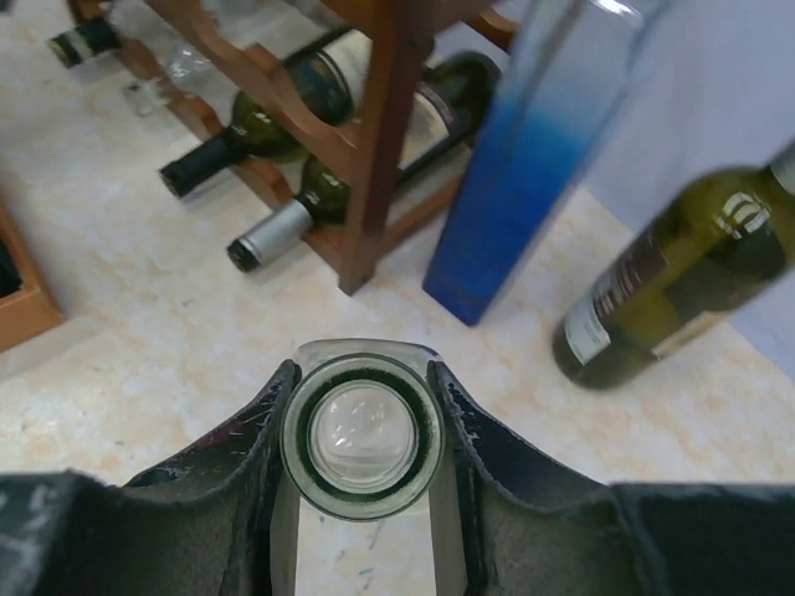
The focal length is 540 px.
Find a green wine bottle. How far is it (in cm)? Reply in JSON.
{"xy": [723, 242], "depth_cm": 28.3}
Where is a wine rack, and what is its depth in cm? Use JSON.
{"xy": [401, 24], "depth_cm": 24.4}
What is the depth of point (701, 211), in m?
0.289
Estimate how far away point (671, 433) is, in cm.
43.1
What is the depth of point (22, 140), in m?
0.483
